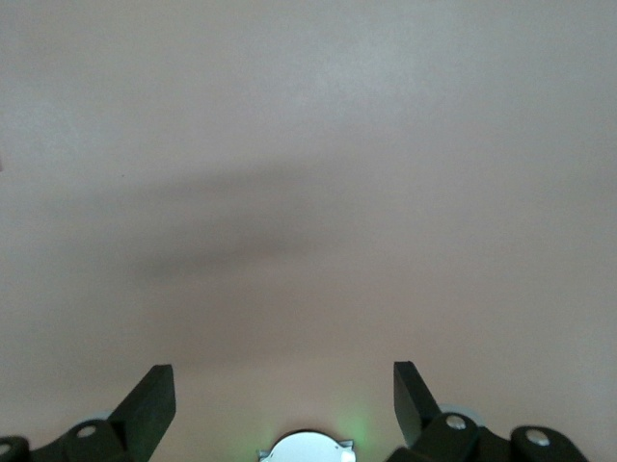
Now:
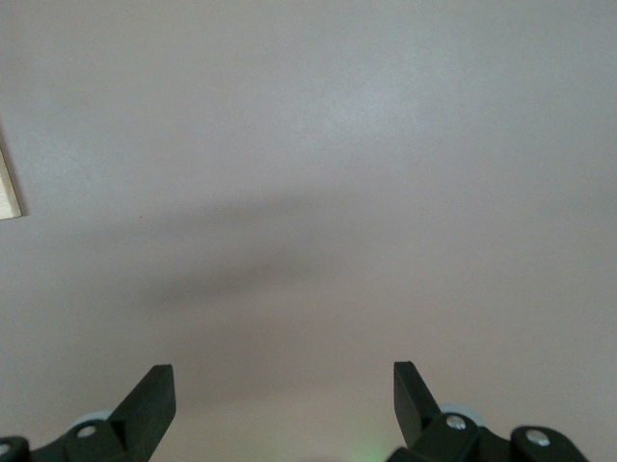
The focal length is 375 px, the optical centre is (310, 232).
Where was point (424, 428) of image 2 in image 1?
on the gripper
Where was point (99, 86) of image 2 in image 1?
[74, 29]
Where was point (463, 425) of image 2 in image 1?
on the gripper
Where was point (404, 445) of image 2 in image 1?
on the gripper
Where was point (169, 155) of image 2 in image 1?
[153, 110]
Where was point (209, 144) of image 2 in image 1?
[196, 99]
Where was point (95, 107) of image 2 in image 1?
[71, 53]
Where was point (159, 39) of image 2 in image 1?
out of view
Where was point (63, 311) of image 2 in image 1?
[42, 273]
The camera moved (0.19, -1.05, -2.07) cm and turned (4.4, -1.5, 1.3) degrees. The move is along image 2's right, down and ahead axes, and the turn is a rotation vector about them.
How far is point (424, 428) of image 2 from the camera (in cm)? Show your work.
In image 1: it moves with the camera, so can't triangulate
Depth ≈ 11.3 cm
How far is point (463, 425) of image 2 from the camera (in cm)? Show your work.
In image 1: it moves with the camera, so can't triangulate
Depth ≈ 10.2 cm
